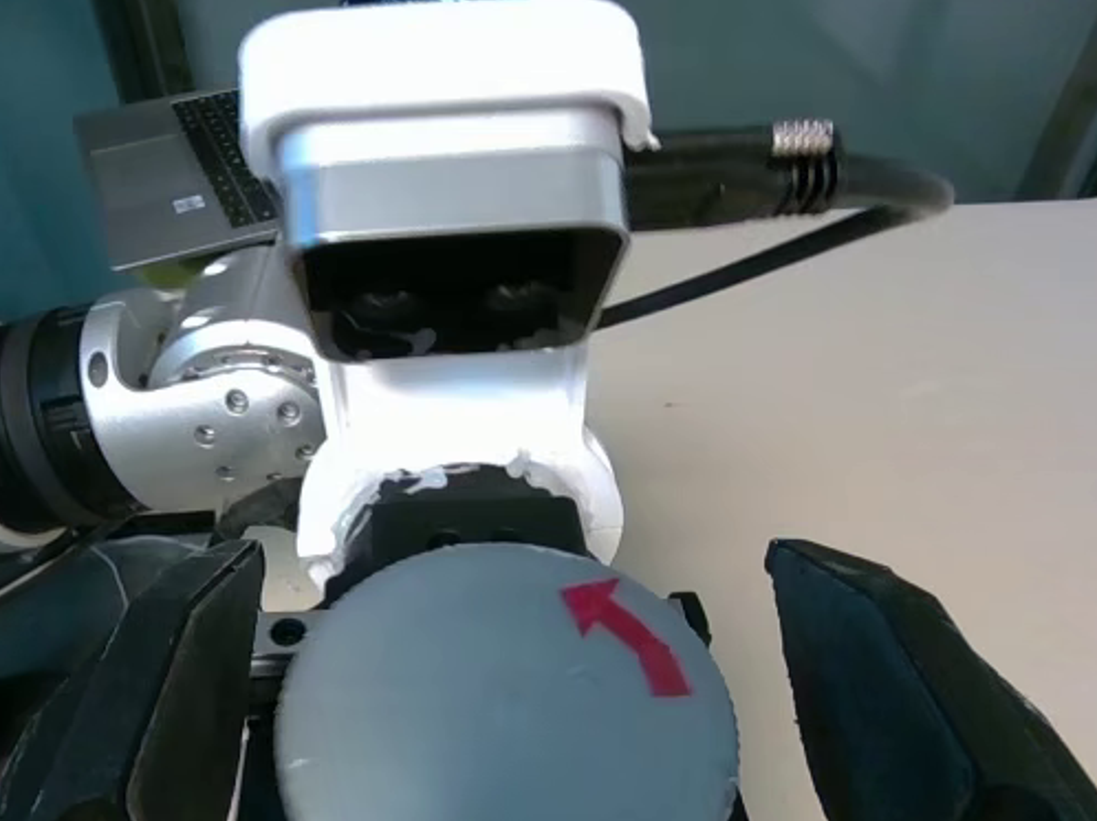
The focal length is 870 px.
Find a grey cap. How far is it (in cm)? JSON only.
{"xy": [507, 736], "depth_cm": 9.2}
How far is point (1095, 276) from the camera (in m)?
0.539
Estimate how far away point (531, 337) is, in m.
0.133
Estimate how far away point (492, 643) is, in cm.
10.0
